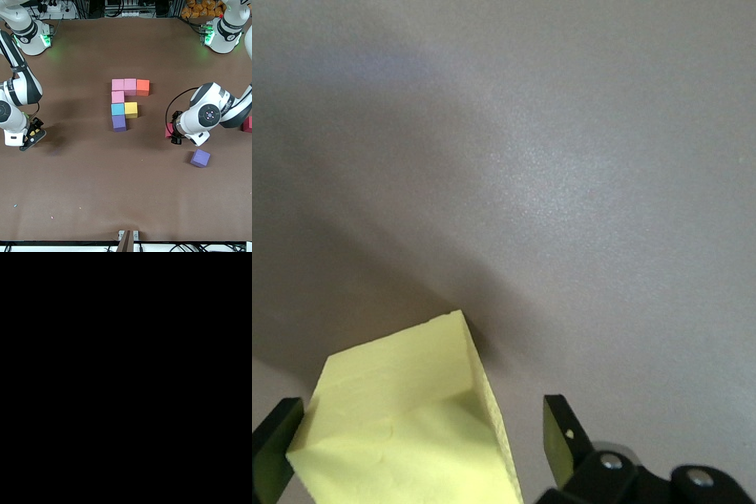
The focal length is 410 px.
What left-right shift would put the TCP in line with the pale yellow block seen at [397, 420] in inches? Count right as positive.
-0.2
